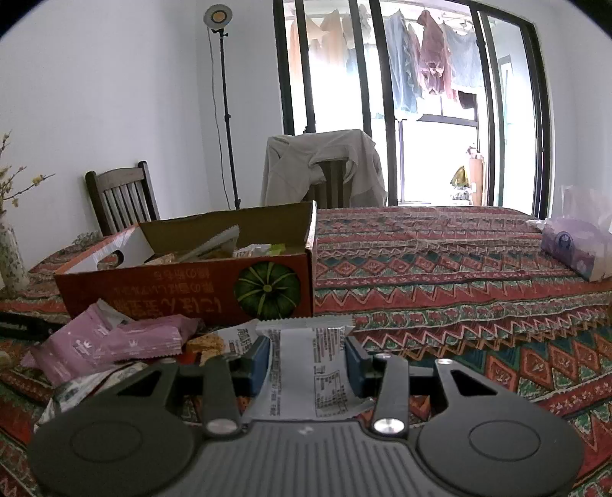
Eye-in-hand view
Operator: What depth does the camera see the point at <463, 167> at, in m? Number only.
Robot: 3.24
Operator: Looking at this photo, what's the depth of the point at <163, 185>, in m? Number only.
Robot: 1.33
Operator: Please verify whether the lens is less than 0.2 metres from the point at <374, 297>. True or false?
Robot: False
